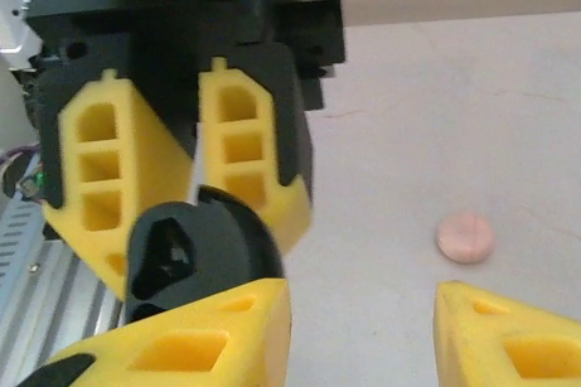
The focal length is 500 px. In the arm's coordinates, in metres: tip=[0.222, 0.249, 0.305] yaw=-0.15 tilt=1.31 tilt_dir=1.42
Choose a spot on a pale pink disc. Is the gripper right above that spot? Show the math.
Pale pink disc: at (465, 235)
Where the gripper would land: below the picture
Gap right in the picture ≈ 0.098 m
Gap up in the picture ≈ 0.216 m
Picture right, in the arm's axes = (cos(yaw), sin(yaw)) = (cos(-0.15), sin(-0.15)) = (0.989, -0.149)
Picture up, in the arm's axes = (-sin(yaw), cos(yaw)) = (0.149, 0.989)
Move = gap right · picture right + gap up · picture up = 0.098 · (0.989, -0.149) + 0.216 · (0.149, 0.989) = (0.129, 0.199) m
New position = tip + move = (0.222, 0.249) + (0.129, 0.199) = (0.351, 0.448) m
Distance to move = √(0.129² + 0.199²) = 0.237 m
Lined up (within 0.02 m)? 0.237 ≥ 0.02, so no
